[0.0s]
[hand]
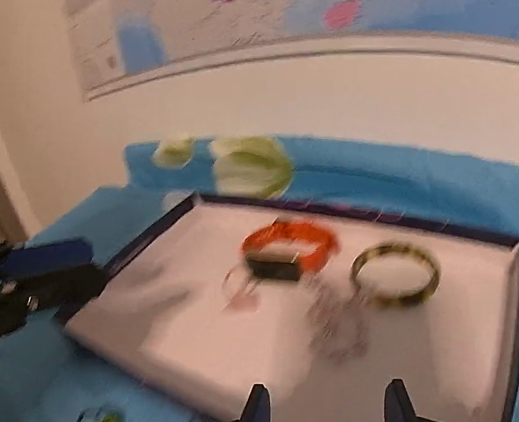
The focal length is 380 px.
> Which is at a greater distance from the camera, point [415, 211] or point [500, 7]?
Point [415, 211] is further away.
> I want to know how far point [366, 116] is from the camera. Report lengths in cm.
Somewhere near 35.5 centimetres.
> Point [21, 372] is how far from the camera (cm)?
The depth is 25.3 centimetres.
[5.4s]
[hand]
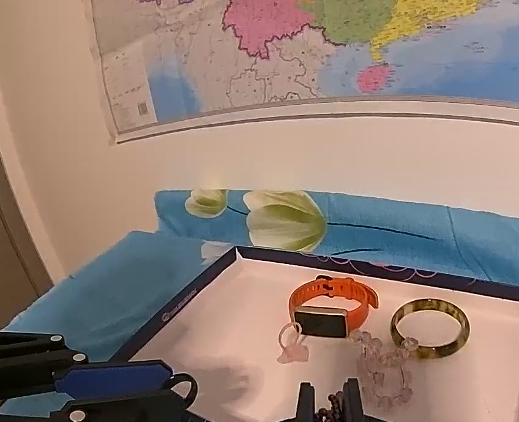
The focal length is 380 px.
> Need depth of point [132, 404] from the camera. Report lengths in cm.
Depth: 13.9 centimetres.
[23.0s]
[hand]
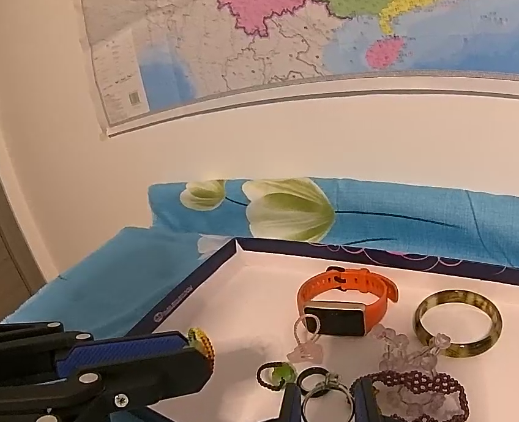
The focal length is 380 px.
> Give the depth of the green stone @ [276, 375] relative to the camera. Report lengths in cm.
Depth: 21.5 centimetres.
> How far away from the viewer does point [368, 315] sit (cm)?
Its depth is about 23.2 centimetres.
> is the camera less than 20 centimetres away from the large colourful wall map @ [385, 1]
No
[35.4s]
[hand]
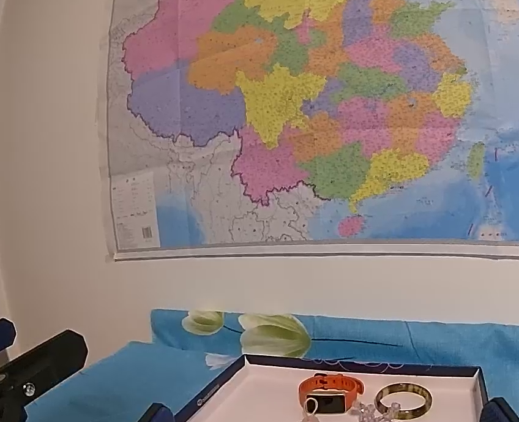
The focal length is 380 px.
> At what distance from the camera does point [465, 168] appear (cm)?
Around 42.2 centimetres.
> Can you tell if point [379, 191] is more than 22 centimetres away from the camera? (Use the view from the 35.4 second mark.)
Yes
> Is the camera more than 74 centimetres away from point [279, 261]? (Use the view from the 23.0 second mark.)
No
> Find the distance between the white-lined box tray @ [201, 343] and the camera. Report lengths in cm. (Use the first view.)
Depth: 23.4 centimetres.
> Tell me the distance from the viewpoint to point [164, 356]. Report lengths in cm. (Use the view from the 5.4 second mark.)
I'd estimate 29.6 centimetres.
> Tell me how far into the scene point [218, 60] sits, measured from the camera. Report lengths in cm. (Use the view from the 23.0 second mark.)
Looks like 43.3 centimetres.
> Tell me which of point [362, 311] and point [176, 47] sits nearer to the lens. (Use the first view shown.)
Point [362, 311], I think.
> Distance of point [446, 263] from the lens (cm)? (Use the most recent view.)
Maybe 44.1 centimetres.
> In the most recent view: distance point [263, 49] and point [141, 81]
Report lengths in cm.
About 27.0 centimetres.
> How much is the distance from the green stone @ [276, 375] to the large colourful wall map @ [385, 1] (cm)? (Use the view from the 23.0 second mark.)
Looks like 32.2 centimetres.
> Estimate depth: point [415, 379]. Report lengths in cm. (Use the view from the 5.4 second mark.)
Its depth is about 21.7 centimetres.
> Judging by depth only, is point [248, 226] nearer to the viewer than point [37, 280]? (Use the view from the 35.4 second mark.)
Yes
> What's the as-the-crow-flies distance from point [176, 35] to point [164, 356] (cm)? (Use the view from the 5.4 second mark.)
Roughly 42.0 centimetres.
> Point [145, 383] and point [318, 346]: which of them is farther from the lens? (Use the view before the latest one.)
Point [318, 346] is the farther one.
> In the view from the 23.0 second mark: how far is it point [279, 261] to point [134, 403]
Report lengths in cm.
Estimated: 23.0 centimetres.
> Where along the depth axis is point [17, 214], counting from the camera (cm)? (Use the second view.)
Approximately 115.8 centimetres.
